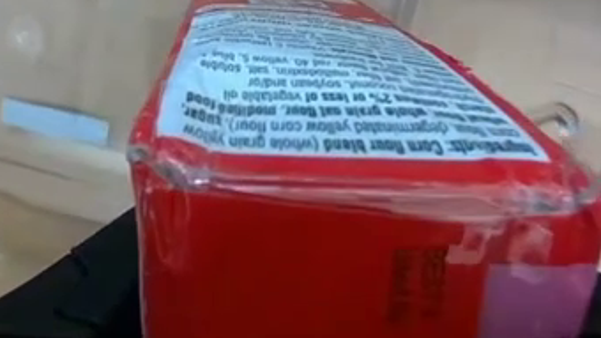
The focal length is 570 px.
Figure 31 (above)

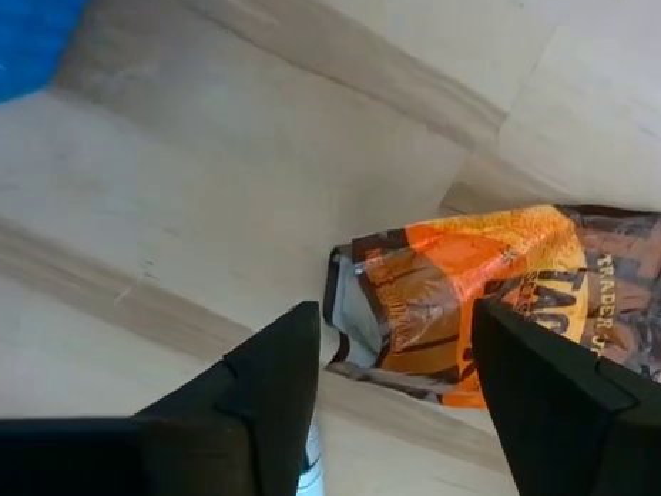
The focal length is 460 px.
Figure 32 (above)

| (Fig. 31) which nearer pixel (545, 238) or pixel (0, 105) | pixel (545, 238) |
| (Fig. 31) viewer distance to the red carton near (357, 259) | 53 millimeters |
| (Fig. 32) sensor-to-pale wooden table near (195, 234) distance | 148 millimeters |
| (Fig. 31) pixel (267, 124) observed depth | 61 millimeters |
